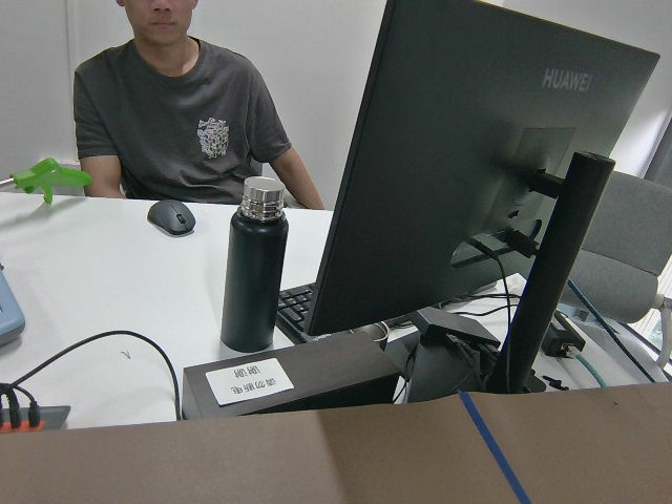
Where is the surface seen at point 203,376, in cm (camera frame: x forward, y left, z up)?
(49.6, 13.7, -12.9)

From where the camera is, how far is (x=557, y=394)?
20.16 inches

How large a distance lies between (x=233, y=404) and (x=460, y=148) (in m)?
0.325

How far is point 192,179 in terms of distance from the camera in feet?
4.015

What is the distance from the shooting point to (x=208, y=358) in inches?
24.42

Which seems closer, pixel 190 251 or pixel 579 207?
pixel 579 207

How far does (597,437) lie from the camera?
1.523 feet

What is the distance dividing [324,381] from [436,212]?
213 millimetres

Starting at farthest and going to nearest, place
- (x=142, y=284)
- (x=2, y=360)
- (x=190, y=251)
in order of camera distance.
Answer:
(x=190, y=251)
(x=142, y=284)
(x=2, y=360)

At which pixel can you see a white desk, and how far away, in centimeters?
(95, 263), 76.3 centimeters

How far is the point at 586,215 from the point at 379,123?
269 mm

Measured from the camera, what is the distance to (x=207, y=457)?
1.217 feet

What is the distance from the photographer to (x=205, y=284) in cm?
76.6

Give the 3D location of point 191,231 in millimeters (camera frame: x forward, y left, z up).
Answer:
(910, 273, 36)

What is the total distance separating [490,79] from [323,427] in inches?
13.23

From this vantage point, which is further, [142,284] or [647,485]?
[142,284]

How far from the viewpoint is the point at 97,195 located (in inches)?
43.16

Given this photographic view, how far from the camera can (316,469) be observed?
1.241ft
